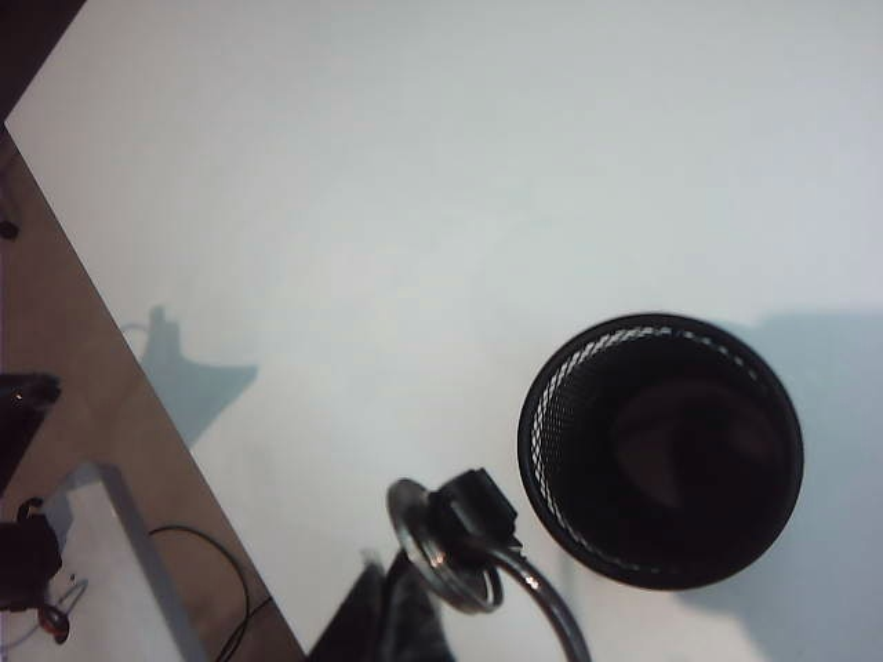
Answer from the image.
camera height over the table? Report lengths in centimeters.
31.4 cm
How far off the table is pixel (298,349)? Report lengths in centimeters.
0.0 cm
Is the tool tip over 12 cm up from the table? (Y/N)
Y
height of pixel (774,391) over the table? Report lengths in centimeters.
9.9 cm
